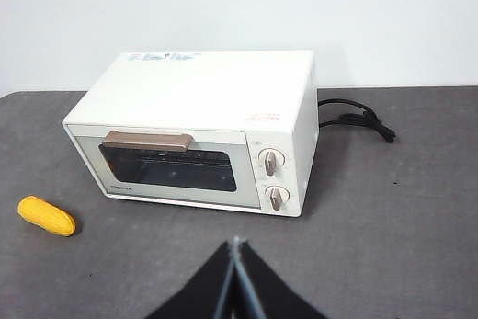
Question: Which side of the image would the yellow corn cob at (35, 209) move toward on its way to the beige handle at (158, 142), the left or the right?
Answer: right

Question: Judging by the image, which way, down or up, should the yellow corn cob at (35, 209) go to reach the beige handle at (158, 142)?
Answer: up

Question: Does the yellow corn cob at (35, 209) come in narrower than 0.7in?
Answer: No

